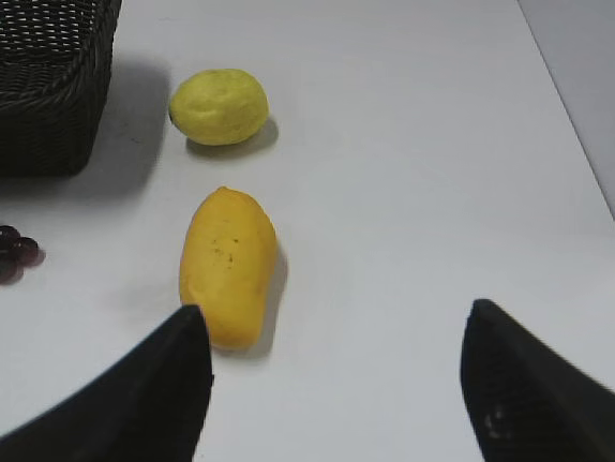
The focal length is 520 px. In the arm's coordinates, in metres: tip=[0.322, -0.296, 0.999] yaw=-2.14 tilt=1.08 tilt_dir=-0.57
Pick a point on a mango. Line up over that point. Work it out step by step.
Mango: at (227, 265)
Spot straight below the gripper: below the picture
Error right in the picture ≈ -0.067 m
Error up in the picture ≈ 0.131 m
Picture right, in the arm's axes = (cos(yaw), sin(yaw)) = (cos(-2.14), sin(-2.14)) = (-0.539, -0.842)
Picture up, in the arm's axes = (-sin(yaw), cos(yaw)) = (0.842, -0.539)
Move = error right * picture right + error up * picture up = -0.067 * (-0.539, -0.842) + 0.131 * (0.842, -0.539) = (0.146, -0.014) m
Target = tip + move = (0.322, -0.296) + (0.146, -0.014) = (0.468, -0.310) m
Distance to move = sqrt(0.146^2 + (-0.014)^2) = 0.147 m
Lined up to begin with (within 0.02 m)? 0.147 >= 0.02, so no
